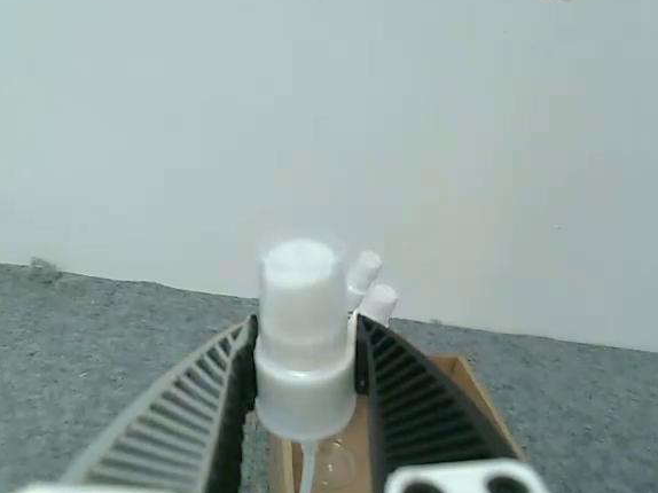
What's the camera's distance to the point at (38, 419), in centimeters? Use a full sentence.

Measured from the camera, the point at (38, 419) is 32.2 centimetres away.

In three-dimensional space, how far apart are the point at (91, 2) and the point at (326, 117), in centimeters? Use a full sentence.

The distance of the point at (91, 2) from the point at (326, 117) is about 21.6 centimetres.

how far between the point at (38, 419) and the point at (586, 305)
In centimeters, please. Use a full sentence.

The 3D distance between the point at (38, 419) and the point at (586, 305) comes to 53.4 centimetres.

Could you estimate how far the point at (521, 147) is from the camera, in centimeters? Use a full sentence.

The point at (521, 147) has a depth from the camera of 49.9 centimetres.

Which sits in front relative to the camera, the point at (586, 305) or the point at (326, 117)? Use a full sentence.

The point at (586, 305) and the point at (326, 117) differ in depth, and the closer of them is the point at (326, 117).

